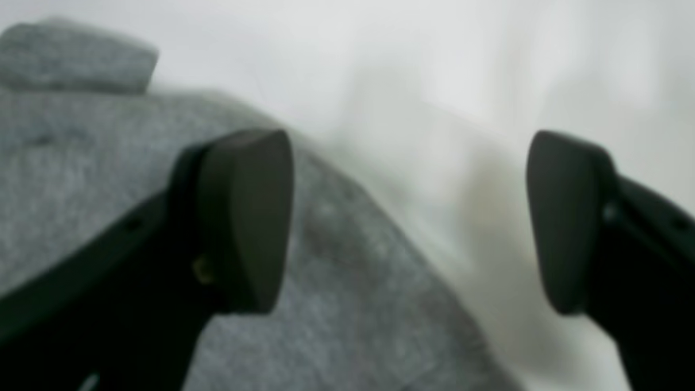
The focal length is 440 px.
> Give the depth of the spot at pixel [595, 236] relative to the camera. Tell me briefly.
Relative to the camera, the spot at pixel [595, 236] sits at a depth of 2.7 inches.
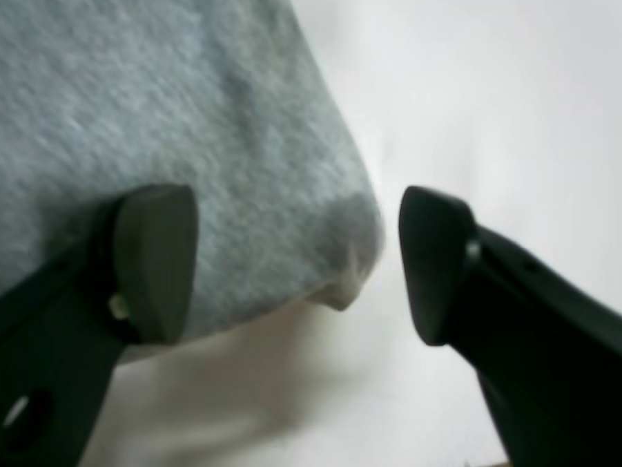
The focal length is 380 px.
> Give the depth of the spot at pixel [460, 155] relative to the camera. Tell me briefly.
Relative to the camera, the spot at pixel [460, 155] sits at a depth of 6.4 inches.
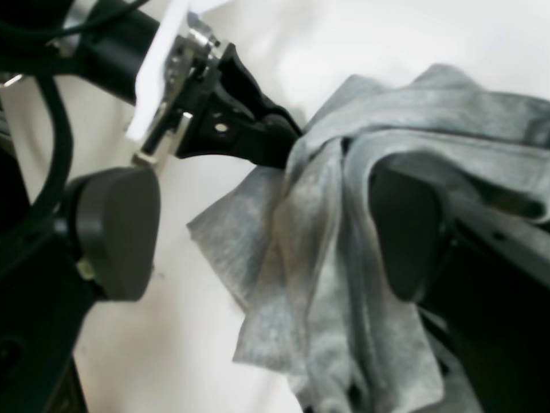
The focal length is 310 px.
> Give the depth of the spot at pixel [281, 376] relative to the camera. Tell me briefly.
Relative to the camera, the spot at pixel [281, 376] sits at a depth of 7.4 inches.
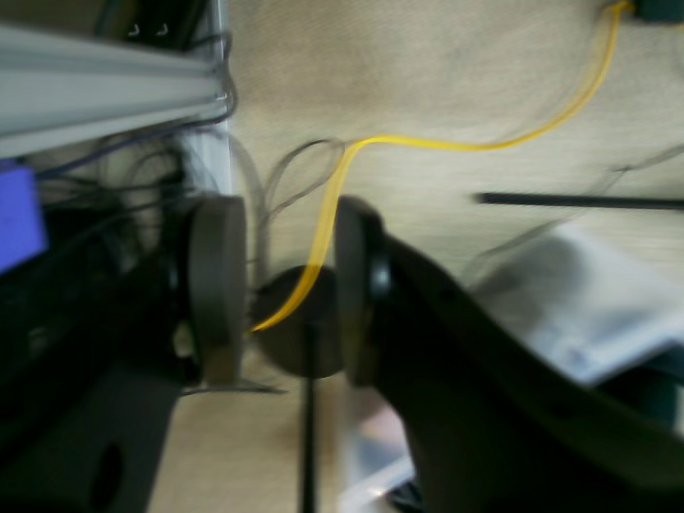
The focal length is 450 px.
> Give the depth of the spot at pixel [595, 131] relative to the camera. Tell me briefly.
Relative to the camera, the spot at pixel [595, 131] sits at a depth of 21.1 inches.
